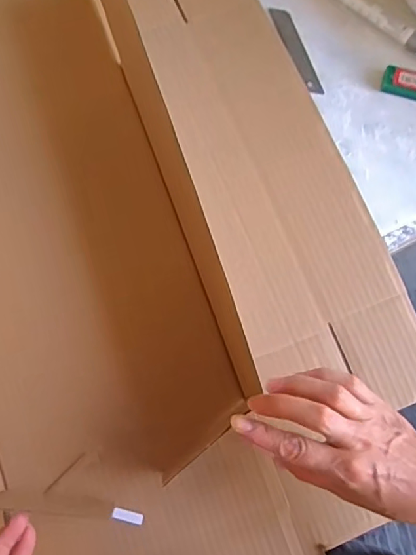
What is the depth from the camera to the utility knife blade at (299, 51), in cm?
49.1
